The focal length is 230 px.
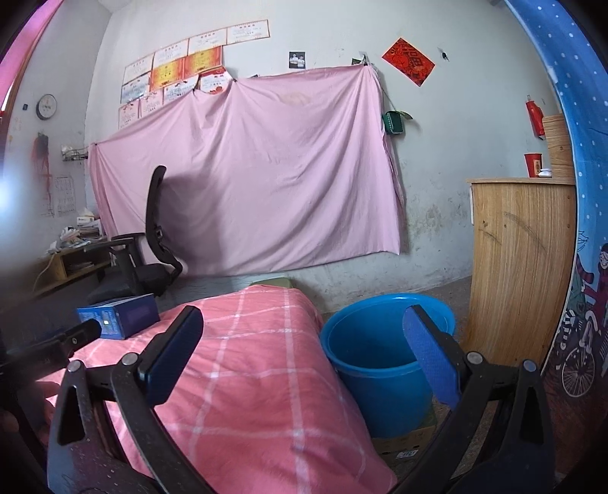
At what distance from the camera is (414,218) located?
1.33 meters

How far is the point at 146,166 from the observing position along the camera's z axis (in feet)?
3.80

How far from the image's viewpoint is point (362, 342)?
20.70 inches

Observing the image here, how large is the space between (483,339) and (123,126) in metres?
2.28

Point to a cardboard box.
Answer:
[407,445]

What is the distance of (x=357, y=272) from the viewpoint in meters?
1.38

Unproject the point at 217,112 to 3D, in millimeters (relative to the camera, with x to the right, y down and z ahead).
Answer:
(-481, -760, 1156)

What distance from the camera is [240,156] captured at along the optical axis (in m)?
1.21

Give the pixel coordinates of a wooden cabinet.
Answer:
[521,266]

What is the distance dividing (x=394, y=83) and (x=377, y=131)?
0.46 metres

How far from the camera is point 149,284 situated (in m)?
0.86

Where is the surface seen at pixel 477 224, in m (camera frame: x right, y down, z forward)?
(0.576, -0.060, 0.598)

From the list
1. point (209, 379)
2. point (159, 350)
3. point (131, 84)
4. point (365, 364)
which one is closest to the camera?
point (159, 350)

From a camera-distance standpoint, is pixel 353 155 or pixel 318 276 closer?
pixel 353 155

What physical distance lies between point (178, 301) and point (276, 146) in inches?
45.32

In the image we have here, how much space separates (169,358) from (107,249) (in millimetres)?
967

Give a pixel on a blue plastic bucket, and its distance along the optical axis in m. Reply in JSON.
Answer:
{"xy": [380, 353], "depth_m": 0.538}

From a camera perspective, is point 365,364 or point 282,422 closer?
point 282,422

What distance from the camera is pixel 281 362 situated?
0.29 m

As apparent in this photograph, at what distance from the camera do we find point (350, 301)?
1.41 meters
